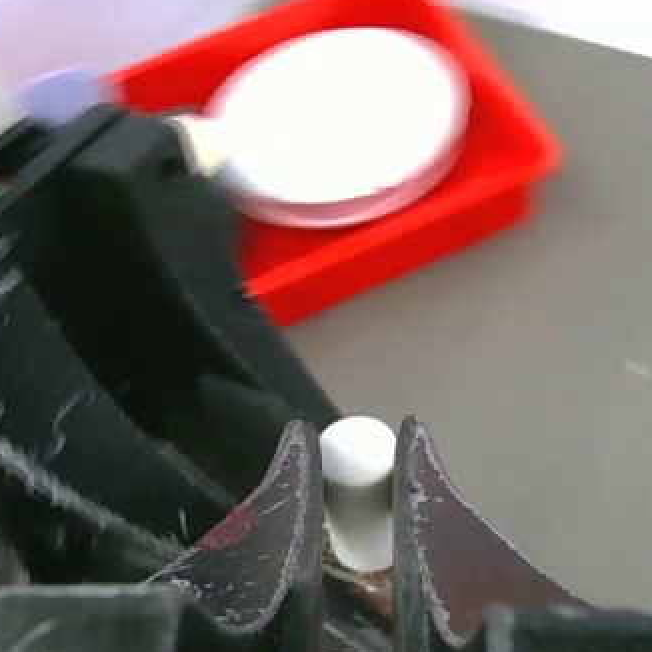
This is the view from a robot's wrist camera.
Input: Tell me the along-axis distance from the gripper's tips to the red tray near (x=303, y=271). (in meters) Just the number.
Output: 0.305
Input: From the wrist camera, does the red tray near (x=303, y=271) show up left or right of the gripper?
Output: left
